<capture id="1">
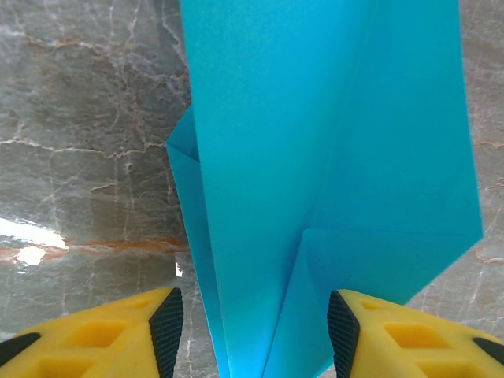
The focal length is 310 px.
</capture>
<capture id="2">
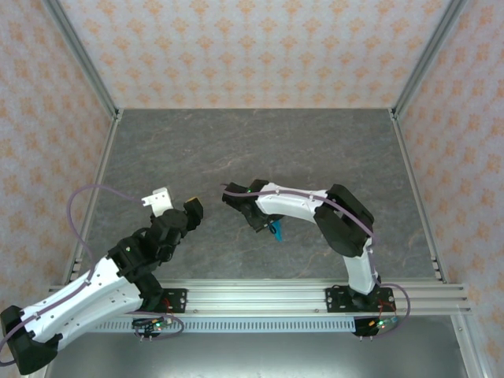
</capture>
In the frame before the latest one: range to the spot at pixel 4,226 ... 8 centimetres
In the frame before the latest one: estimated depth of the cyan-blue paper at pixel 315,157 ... 10 centimetres
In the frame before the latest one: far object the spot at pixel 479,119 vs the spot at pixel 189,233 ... The spot at pixel 479,119
